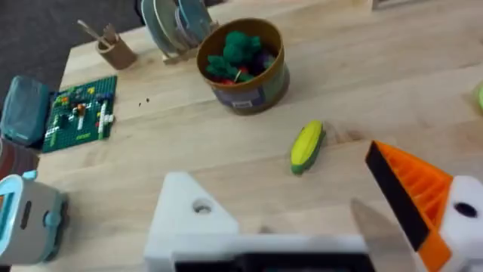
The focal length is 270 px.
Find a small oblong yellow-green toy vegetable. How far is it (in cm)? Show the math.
Position in the image: (307, 143)
Edge pixels: (293, 172), (319, 120)
Span in the image = √((319 − 293)² + (172 − 120)²) = 58 px
Real span ≈ 9.0 cm
Depth = focal length × real span ÷ span in the image = 270 × 9.0 ÷ 58 = 41.9 cm
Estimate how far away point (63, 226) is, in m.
0.49
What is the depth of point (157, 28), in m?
0.51
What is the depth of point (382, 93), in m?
0.43
